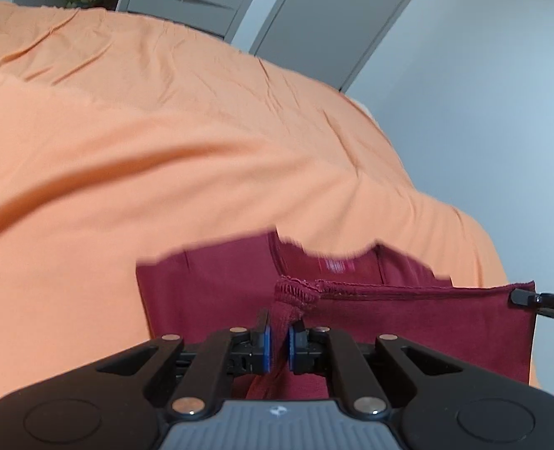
> Less than 0.5 m from the camera: is that where the dark red shirt at (209, 285) is?
yep
> Less than 0.2 m from the camera: is that where the orange bedspread at (151, 169) is?
nope
> Less than 4.6 m from the camera: is that where the spot at pixel (338, 4) is?
yep
> Less than 0.99 m from the camera: is that where the spot at pixel (512, 247) is?
nope
